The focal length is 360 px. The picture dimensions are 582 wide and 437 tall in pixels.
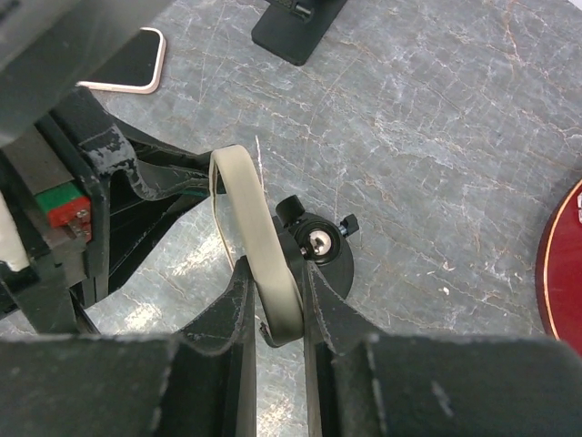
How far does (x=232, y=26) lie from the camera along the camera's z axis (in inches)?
16.07

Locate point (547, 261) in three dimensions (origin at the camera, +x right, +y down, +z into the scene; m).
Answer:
(0.247, 0.041, 0.336)

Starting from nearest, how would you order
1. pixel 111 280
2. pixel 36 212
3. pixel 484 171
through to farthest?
pixel 36 212 < pixel 111 280 < pixel 484 171

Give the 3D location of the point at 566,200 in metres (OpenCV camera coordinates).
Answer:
(0.272, -0.018, 0.345)

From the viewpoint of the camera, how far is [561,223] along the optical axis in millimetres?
365

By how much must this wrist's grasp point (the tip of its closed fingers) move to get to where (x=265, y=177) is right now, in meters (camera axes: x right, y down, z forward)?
(-0.023, -0.066, 0.231)

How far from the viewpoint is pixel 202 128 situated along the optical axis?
390mm

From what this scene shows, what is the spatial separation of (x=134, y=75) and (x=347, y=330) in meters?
0.406

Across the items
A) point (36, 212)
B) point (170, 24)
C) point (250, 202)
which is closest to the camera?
point (36, 212)

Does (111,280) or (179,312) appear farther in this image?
(179,312)

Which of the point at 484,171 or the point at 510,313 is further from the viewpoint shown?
the point at 484,171

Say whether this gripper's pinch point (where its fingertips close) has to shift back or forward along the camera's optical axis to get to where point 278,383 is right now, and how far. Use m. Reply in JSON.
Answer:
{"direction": "forward", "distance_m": 0.199}

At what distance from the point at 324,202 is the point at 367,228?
0.053 meters

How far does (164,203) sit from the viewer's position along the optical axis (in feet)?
0.524

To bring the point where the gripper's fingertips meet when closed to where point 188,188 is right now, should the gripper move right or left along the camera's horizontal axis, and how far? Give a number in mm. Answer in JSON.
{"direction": "left", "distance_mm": 44}

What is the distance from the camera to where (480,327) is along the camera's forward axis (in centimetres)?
35.4

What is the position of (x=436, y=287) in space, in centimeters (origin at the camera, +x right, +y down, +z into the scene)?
(15.0, 6.9, 36.1)

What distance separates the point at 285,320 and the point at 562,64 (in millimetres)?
466

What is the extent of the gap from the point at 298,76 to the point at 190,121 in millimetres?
130

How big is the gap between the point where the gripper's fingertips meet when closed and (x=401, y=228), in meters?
0.251

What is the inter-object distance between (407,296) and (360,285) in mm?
49

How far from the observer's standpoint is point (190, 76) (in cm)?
39.9

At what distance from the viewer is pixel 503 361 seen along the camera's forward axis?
0.106 ft

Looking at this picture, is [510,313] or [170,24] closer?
[510,313]

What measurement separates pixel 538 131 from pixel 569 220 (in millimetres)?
101

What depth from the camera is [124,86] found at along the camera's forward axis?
38.8cm

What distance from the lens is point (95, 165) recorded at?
0.246ft
